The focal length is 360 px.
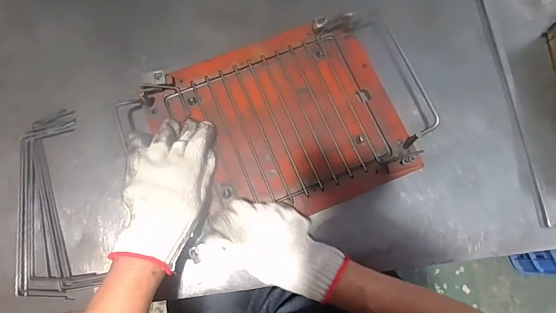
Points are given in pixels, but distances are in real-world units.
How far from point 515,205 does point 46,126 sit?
1.983ft

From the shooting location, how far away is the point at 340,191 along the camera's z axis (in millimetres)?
443

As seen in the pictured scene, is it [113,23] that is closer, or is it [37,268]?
[37,268]

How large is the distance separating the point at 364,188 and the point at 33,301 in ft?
1.366

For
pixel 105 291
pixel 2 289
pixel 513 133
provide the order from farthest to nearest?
1. pixel 513 133
2. pixel 2 289
3. pixel 105 291

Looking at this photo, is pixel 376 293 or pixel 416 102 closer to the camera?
pixel 376 293

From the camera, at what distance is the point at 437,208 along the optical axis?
1.478ft

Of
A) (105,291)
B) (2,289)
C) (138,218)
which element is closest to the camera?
(105,291)

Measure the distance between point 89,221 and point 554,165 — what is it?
593 millimetres

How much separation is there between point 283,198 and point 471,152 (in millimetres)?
257

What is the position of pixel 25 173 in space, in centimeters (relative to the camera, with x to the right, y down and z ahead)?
(-31.7, 2.2, 45.0)

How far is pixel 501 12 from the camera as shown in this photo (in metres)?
0.520

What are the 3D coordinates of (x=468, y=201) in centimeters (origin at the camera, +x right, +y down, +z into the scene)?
(24.1, 5.7, 45.2)

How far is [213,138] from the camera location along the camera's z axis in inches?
17.36

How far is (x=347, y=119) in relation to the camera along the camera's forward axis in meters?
0.467

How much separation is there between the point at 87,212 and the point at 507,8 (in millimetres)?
643

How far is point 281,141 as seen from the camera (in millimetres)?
458

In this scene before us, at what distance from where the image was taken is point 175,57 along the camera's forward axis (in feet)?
1.616

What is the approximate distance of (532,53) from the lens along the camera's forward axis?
0.500 m

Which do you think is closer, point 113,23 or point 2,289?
point 2,289

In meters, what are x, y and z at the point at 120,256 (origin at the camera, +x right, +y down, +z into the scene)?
(-0.153, 0.096, 0.346)

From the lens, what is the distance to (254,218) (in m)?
0.382

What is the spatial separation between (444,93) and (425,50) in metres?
0.065
